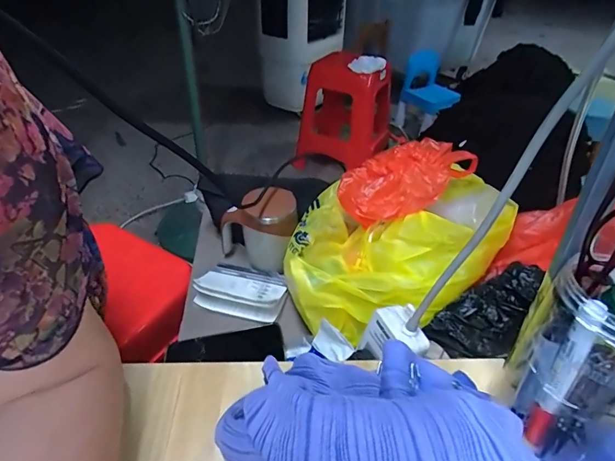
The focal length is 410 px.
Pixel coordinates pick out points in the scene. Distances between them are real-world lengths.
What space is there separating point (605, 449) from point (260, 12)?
2.746 metres

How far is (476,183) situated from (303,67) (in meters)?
2.105

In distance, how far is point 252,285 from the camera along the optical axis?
0.670 meters

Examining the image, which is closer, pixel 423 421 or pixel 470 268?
pixel 423 421

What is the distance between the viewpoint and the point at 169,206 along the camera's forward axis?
1.814m

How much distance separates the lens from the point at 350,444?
0.668ft

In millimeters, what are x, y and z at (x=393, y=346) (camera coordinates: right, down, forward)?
(60, 80, 282)

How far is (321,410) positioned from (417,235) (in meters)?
0.391

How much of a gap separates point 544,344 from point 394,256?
28.9 centimetres

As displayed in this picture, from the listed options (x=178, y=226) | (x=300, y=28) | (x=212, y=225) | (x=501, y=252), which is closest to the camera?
(x=501, y=252)

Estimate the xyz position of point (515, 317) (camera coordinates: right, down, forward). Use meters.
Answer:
(0.261, 0.109, 0.510)

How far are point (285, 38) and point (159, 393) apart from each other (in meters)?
2.521

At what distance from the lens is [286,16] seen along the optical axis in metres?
2.448

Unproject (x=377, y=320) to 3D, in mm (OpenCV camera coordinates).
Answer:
(72, 93, 417)

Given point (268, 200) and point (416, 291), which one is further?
point (268, 200)

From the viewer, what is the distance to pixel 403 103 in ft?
8.378

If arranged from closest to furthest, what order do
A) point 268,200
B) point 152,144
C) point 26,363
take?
point 26,363 → point 268,200 → point 152,144

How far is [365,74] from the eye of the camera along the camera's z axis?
1.852 metres

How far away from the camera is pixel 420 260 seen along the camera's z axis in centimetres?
56.6

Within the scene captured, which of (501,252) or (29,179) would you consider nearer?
(29,179)

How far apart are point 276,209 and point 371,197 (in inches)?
7.15

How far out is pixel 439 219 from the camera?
1.906 feet

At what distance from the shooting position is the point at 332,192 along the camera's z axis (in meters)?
0.688
